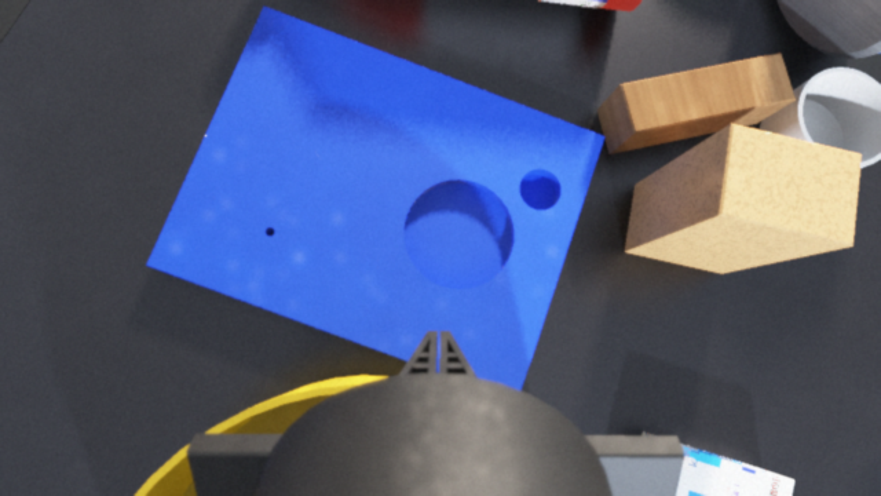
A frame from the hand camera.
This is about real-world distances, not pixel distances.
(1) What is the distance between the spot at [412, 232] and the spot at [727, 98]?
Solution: 6.1 inches
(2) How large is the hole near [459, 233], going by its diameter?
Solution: 2.0 inches
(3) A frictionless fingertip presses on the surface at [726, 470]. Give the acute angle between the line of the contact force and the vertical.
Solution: 0°
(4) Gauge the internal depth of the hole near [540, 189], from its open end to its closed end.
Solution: 0.4 inches
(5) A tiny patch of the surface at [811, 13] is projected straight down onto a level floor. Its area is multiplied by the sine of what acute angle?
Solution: 0°
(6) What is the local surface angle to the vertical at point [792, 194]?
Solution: 90°
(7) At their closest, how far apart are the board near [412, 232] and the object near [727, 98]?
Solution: 0.2 inches
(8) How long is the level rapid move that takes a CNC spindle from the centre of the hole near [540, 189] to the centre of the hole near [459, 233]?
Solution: 1.7 inches
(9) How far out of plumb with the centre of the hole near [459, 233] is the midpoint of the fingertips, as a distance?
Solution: 2.0 inches
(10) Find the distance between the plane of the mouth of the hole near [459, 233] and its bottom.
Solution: 0.3 inches
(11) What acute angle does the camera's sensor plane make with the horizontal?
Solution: 10°
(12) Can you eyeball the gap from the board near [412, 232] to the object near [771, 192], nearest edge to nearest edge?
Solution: 0.9 inches
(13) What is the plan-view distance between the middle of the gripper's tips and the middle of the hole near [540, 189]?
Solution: 3.5 inches
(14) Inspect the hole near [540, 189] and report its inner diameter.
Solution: 0.8 inches
